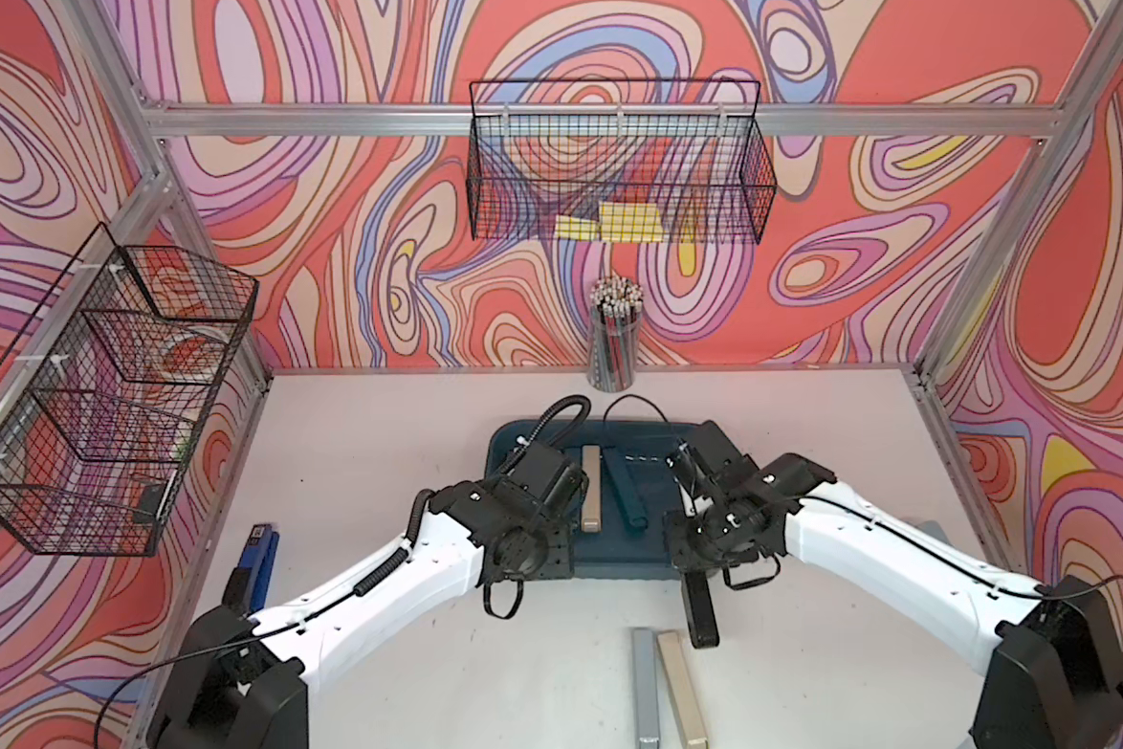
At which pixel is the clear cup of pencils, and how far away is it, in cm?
(615, 329), 109.3 cm
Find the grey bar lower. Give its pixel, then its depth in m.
(645, 643), 0.878 m
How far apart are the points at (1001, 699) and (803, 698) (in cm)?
44.6
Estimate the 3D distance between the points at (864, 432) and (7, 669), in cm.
116.1
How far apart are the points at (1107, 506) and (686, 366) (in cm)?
63.6
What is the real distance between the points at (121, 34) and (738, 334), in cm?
96.0
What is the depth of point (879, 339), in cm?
123.4
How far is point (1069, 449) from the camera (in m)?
0.920
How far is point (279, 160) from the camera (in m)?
0.969
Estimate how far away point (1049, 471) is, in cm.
97.5
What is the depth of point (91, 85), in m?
0.830
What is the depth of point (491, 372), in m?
1.266
